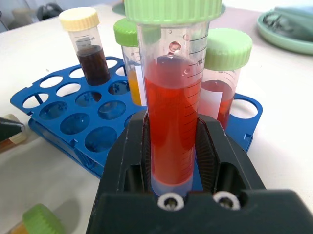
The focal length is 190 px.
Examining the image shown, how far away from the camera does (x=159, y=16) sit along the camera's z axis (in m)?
0.058

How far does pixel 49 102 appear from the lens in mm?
199

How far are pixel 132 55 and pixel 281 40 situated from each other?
0.297 meters

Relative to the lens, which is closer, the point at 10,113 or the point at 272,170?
the point at 272,170

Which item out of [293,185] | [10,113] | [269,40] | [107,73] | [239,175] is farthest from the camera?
[269,40]

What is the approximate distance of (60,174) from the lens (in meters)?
0.190

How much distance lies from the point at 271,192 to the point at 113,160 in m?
0.047

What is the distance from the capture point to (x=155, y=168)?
0.112m

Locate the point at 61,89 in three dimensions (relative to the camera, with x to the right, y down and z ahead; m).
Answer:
(-0.115, -0.033, 0.237)

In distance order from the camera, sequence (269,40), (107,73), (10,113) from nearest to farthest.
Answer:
(107,73) < (10,113) < (269,40)

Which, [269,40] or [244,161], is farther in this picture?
[269,40]

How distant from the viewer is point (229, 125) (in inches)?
6.27

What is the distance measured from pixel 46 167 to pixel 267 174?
0.213 metres

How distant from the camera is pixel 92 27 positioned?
0.177 m

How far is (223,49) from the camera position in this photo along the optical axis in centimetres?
10.3

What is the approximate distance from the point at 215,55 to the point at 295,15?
327 mm

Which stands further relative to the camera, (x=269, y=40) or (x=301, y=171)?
(x=269, y=40)

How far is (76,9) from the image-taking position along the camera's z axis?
0.181m

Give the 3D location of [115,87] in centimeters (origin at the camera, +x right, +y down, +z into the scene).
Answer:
(-4.5, -3.3, 21.8)

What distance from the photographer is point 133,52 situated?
146mm

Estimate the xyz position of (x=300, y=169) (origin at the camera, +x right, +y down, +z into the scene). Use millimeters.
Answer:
(129, 47, 171)

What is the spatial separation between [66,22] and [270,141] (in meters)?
0.223

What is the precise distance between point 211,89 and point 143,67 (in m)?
0.057
